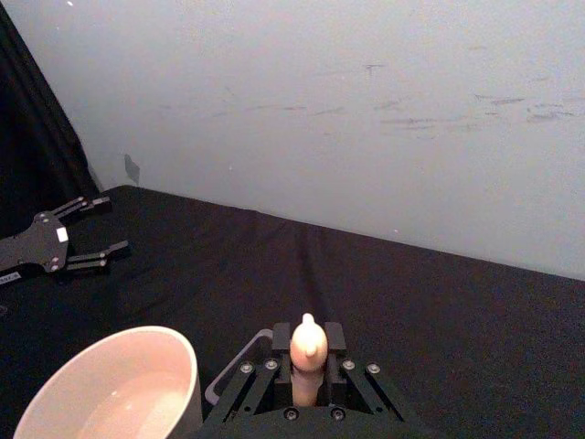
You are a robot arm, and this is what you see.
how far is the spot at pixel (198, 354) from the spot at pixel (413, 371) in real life 8.3 inches.
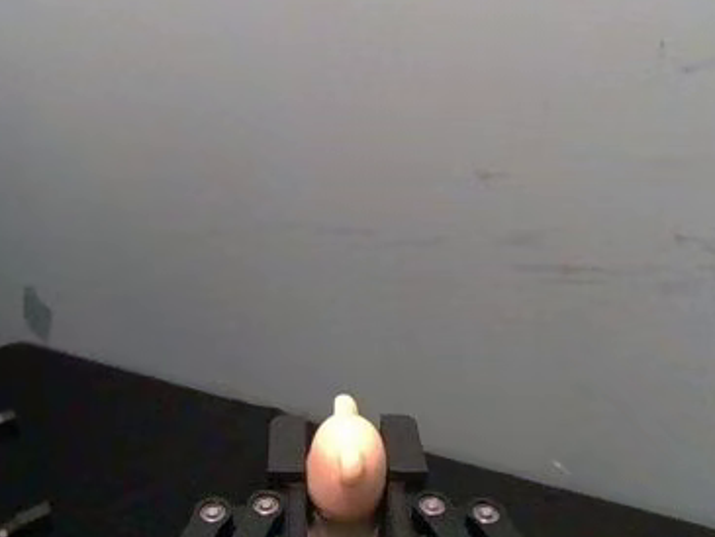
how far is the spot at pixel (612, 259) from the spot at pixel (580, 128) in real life 3.1 inches.
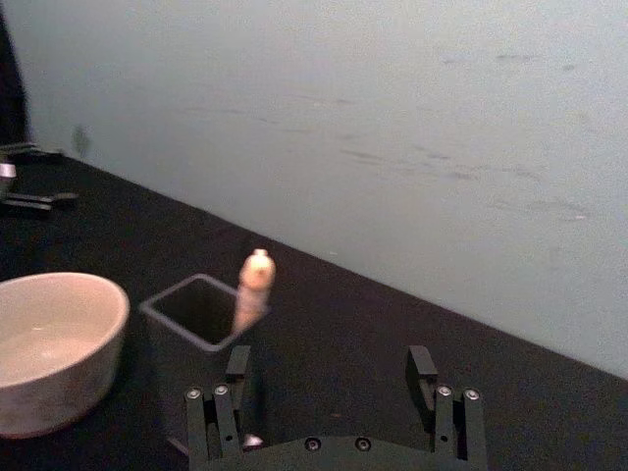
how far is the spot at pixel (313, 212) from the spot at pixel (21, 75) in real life 30.8 inches.
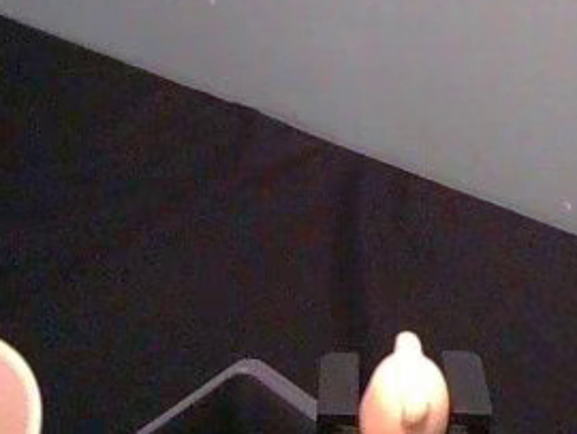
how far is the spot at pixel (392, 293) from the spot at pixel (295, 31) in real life 8.3 inches.
